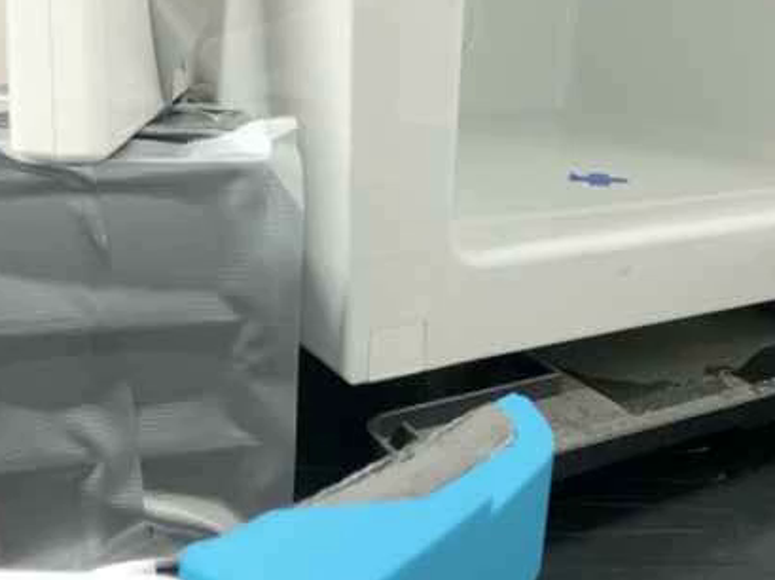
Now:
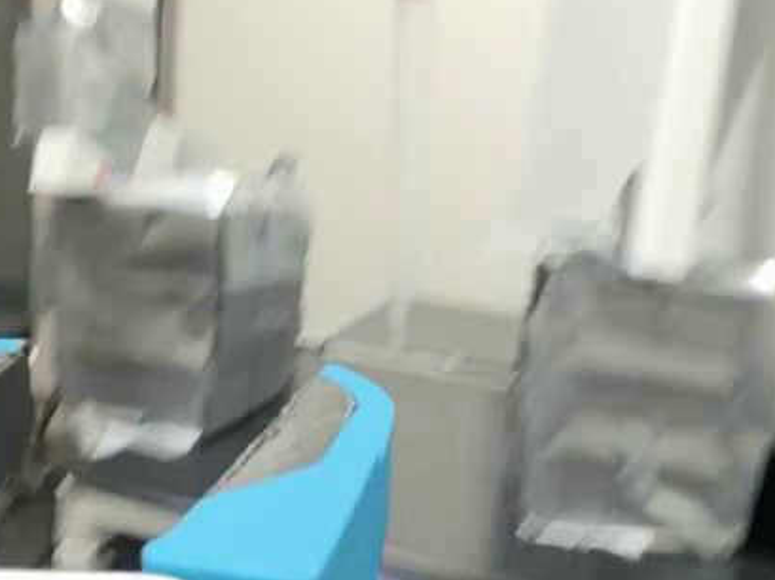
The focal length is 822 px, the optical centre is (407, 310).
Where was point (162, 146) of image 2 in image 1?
out of view
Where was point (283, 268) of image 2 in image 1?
out of view
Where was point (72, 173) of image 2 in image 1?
out of view
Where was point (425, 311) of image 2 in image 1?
hidden
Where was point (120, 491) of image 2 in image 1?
out of view
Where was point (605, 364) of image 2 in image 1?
[14, 317]
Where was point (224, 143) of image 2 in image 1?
out of view
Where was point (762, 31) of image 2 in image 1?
out of view
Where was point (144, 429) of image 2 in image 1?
out of view
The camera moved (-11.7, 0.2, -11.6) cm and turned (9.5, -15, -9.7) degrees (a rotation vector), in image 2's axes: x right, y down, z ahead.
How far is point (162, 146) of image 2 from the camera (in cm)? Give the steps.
Same point in image 1: out of view, so can't triangulate
Estimated depth ≈ 42.2 cm
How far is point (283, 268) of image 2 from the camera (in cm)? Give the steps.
Same point in image 1: out of view, so can't triangulate
Estimated depth ≈ 43.5 cm
